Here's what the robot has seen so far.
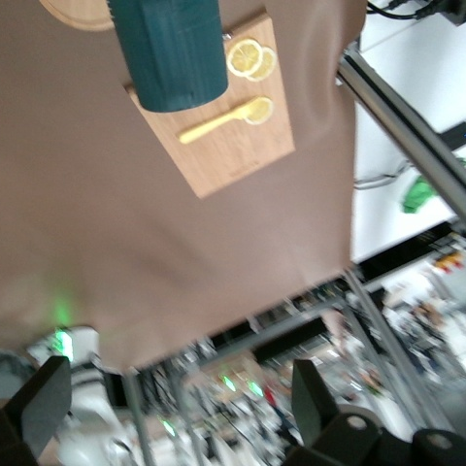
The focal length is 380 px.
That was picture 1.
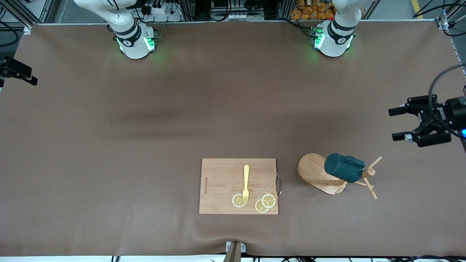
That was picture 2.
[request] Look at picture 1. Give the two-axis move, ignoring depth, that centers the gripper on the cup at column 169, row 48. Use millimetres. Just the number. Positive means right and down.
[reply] (-14, -176)
